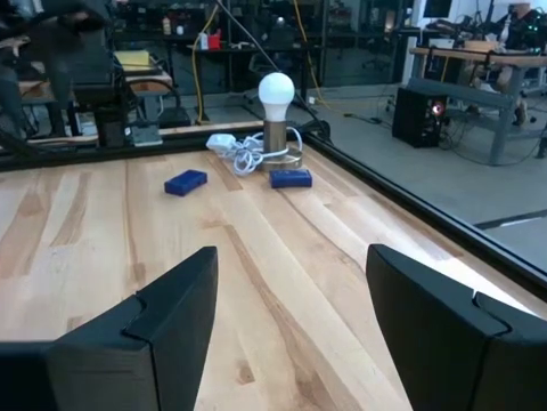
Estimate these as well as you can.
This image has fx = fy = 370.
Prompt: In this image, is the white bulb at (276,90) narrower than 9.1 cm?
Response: Yes

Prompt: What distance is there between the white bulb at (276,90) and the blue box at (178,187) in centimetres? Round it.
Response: About 22 cm

